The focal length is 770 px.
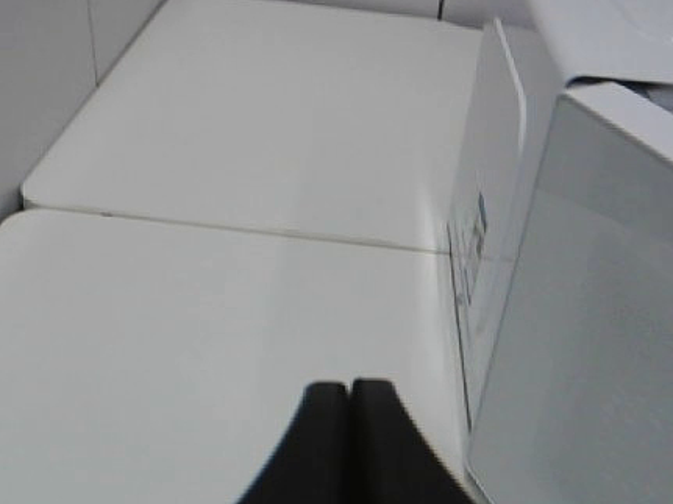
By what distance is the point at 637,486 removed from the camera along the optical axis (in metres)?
0.31

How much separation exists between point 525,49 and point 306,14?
2.163 feet

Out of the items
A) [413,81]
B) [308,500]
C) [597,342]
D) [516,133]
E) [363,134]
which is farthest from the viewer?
[413,81]

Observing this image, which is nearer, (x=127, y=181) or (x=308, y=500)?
(x=308, y=500)

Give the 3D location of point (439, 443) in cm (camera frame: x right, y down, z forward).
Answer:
(6.0, 11.2, 45.2)

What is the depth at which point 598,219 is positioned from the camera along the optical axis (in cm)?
30.8

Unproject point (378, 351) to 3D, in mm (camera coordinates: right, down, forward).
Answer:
(28, 66, 513)

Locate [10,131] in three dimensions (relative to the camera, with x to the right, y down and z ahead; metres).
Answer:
(-0.260, -0.096, 0.621)

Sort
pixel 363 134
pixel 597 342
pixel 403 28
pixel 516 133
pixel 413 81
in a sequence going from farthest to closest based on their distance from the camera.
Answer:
pixel 403 28
pixel 413 81
pixel 363 134
pixel 516 133
pixel 597 342

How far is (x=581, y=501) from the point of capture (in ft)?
1.15

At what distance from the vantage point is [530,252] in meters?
0.35

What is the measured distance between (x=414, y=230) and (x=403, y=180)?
7.5cm

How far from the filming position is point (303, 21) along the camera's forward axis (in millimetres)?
988

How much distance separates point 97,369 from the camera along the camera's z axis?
0.48 metres

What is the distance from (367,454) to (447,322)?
45.5cm

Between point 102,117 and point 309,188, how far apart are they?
22.5 cm

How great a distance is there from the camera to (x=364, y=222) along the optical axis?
2.123 feet

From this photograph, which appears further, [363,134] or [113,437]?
[363,134]

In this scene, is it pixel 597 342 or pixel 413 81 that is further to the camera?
pixel 413 81

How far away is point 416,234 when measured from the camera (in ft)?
2.09

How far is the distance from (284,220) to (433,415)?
0.23 metres

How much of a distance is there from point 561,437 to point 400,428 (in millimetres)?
279

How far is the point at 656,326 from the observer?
0.953 feet
